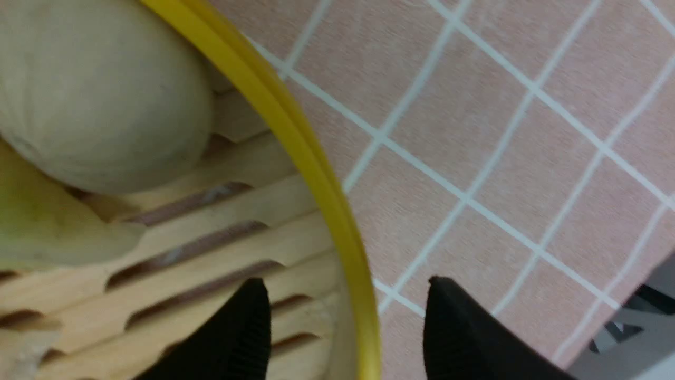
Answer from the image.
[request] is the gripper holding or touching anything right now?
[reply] nothing held, its fingers are open around the yellow rim
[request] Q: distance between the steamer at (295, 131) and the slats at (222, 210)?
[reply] Roughly 4.9 cm.
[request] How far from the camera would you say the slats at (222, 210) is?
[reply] Roughly 14.4 cm.
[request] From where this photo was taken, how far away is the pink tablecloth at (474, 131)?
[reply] Roughly 17.5 cm.
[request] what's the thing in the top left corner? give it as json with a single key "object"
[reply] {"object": "pale, rounded item, possibly a bun or dumpling"}
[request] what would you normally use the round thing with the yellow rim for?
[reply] it looks like a slatted steamer basket, normally used for steaming or holding food.
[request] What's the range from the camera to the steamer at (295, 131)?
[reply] Roughly 10.7 cm.
